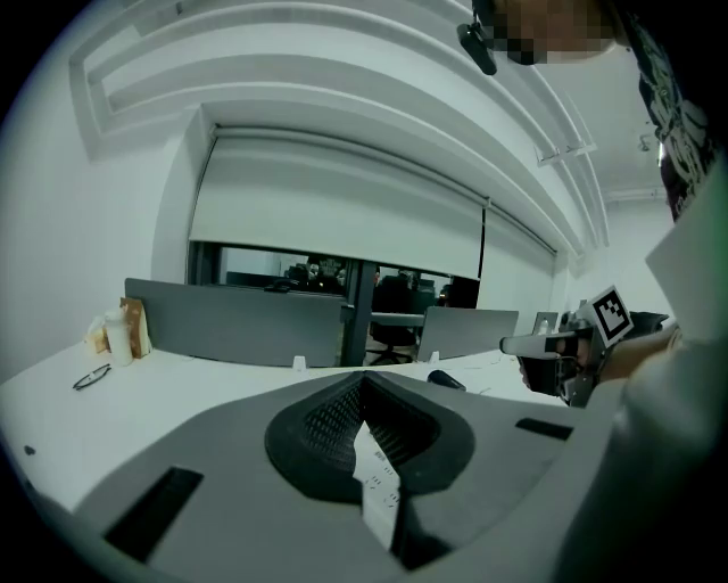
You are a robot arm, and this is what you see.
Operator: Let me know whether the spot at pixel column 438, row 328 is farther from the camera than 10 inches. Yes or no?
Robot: Yes.
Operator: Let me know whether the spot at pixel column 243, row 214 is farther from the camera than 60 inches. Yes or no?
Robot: No.
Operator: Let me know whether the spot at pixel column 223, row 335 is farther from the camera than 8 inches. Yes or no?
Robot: Yes.
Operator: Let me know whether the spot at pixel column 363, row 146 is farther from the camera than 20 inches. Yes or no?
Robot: Yes.
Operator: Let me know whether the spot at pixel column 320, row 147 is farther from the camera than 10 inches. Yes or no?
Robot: Yes.
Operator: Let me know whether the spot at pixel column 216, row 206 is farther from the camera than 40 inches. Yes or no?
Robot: No.
